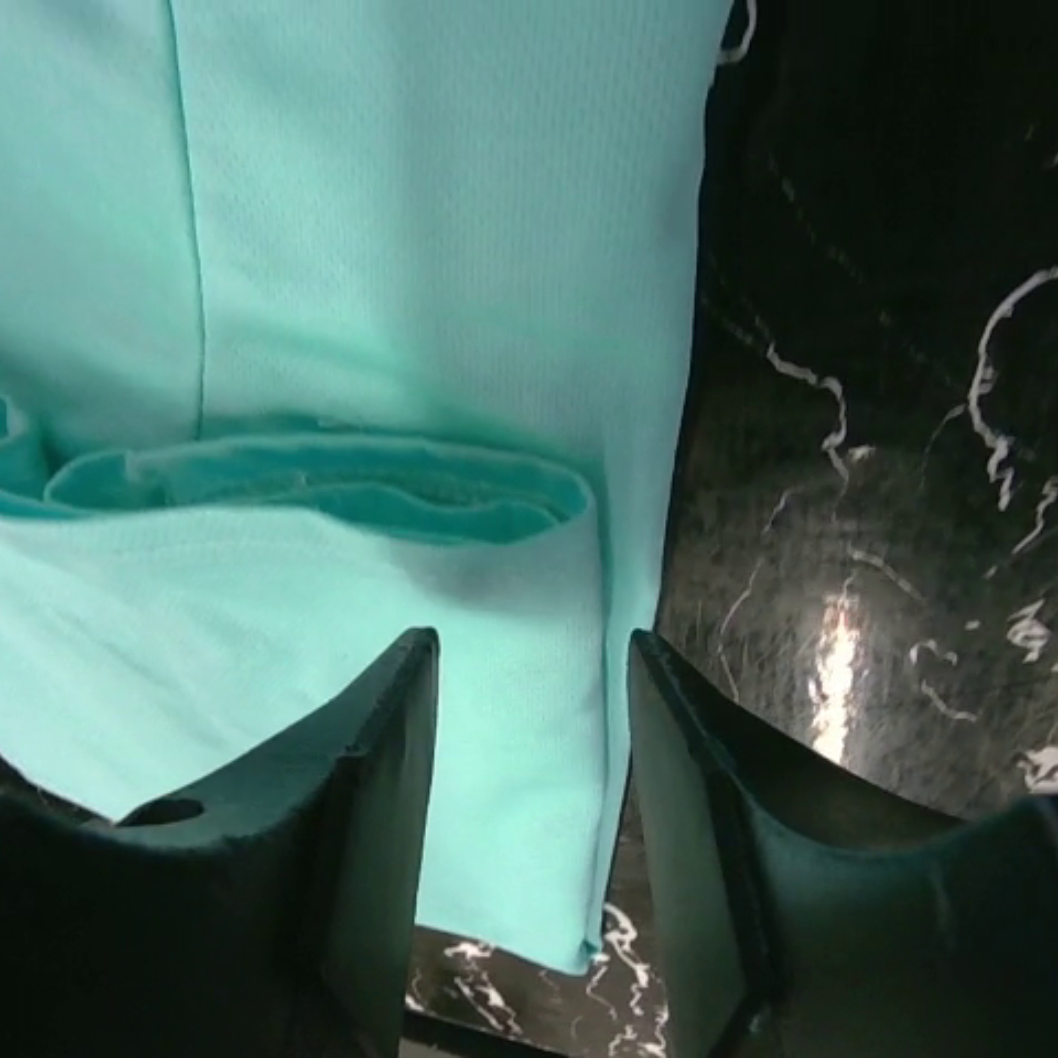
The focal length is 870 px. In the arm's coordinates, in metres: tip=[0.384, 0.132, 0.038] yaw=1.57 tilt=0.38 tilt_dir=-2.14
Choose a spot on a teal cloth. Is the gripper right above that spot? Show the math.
Teal cloth: at (258, 325)
Spot straight below the gripper: (555, 597)
Offset right in the image: about -0.052 m
Offset up in the image: about 0.047 m
Image right, in the arm's axes = (cos(yaw), sin(yaw)) = (cos(1.57), sin(1.57)) = (0.001, 1.000)
Image up, in the arm's axes = (-sin(yaw), cos(yaw)) = (-1.000, 0.001)
Move = offset right * image right + offset up * image up = -0.052 * (0.001, 1.000) + 0.047 * (-1.000, 0.001) = (-0.047, -0.052) m
Goal = tip + move = (0.384, 0.132) + (-0.047, -0.052) = (0.337, 0.080) m
Length of the move = sqrt((-0.047)^2 + (-0.052)^2) = 0.070 m
Lined up (within 0.02 m)? 0.070 >= 0.02, so no
